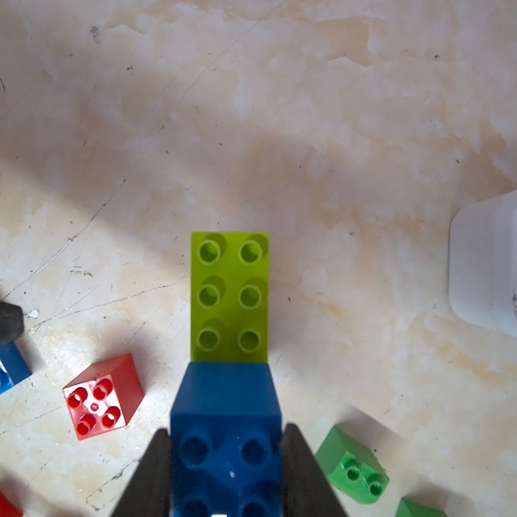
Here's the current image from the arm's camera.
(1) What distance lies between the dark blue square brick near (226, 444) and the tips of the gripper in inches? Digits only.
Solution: 0.3
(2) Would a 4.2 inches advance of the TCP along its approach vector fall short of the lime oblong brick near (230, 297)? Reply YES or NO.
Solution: NO
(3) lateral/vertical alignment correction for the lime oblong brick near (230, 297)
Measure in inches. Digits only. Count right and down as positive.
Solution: 0.2, -0.8
